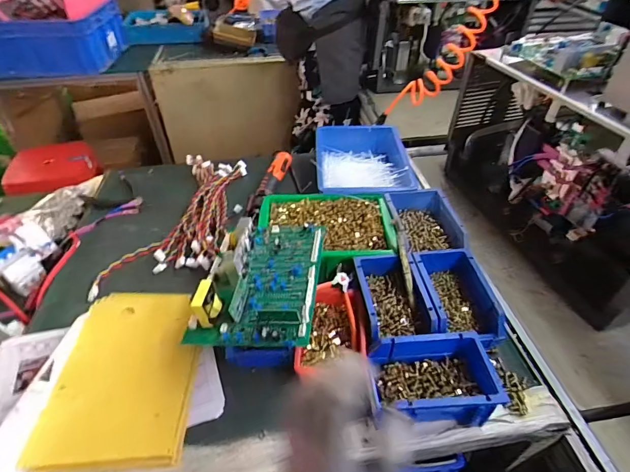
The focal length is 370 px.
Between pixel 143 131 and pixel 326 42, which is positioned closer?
pixel 326 42

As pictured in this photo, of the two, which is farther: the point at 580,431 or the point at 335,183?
the point at 335,183

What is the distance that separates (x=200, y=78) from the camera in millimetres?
1600

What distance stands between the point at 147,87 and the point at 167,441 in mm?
1521

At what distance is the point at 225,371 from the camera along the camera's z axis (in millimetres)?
557

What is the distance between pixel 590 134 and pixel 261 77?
127.7 centimetres

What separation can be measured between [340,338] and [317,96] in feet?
3.258

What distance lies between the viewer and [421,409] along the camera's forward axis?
1.473ft

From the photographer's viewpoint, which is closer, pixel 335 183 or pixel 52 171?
pixel 335 183

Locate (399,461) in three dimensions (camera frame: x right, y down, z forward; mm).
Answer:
(62, 166, 275)

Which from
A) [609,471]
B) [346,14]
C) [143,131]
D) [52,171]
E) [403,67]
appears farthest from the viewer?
[143,131]

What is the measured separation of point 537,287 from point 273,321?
0.527 metres

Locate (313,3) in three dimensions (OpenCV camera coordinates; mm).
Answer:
(-4, -734, 1177)

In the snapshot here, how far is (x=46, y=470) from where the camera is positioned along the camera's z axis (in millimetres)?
442

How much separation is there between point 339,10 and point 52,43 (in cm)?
107.2

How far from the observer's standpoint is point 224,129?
1.760 m

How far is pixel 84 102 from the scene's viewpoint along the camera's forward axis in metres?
2.354

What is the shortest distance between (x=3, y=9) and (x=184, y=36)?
662 millimetres

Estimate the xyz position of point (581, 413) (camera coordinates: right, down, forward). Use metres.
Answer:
(0.382, 0.254, 0.534)

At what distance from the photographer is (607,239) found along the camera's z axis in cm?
64.2

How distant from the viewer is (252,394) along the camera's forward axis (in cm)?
54.2

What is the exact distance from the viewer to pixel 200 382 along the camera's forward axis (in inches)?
20.97

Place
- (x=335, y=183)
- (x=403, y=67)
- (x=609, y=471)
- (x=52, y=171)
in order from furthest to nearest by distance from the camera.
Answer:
(x=52, y=171) → (x=403, y=67) → (x=335, y=183) → (x=609, y=471)
